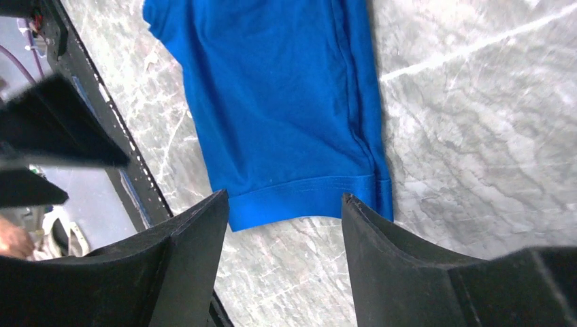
> Report the depth value at the spot at column 42, row 142.
Around 181 mm.
> In three-dimensional space, how far apart are the spot at column 42, row 142 and the spot at column 327, row 170?
Around 182 mm.
> Which is closer to where the photo was taken from, the spot at column 448, row 36 or the spot at column 280, row 200?
The spot at column 448, row 36.
> How far off is the spot at column 33, row 160 from the spot at column 448, row 36?
Around 244 mm.
